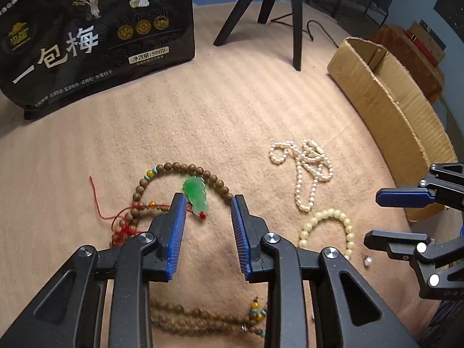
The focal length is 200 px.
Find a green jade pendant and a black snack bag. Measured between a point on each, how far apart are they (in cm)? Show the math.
Green jade pendant: at (194, 188), depth ≈ 15.6 cm
Black snack bag: at (105, 17), depth ≈ 15.2 cm
Gap across the image ≈ 18.7 cm
Depth gap = 15.6 - 15.2 = 0.4 cm
Total distance = √(gap across the image² + depth gap²) = √(18.7² + 0.4²) = 18.7 cm
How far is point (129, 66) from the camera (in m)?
0.200
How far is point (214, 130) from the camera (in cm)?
18.5
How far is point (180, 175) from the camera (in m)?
0.162
